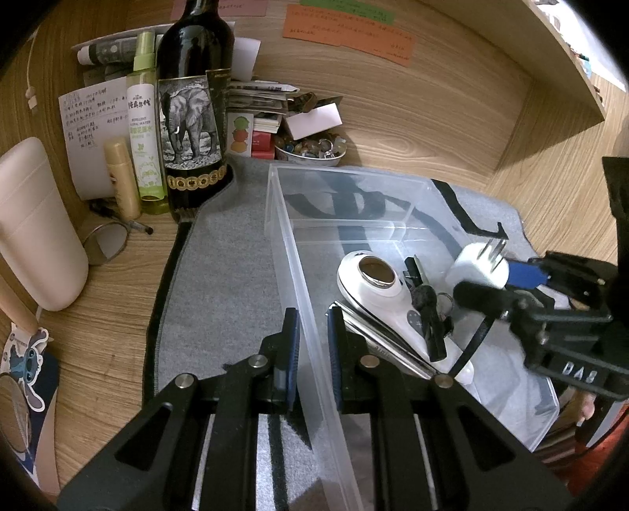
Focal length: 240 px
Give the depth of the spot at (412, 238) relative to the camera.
That's 10.7 in.
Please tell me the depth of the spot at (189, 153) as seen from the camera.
Close to 7.0 in.
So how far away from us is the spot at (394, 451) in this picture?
1.6 in, roughly.
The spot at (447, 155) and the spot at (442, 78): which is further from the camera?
The spot at (447, 155), by depth.
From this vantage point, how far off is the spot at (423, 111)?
The depth is 13.9 in.
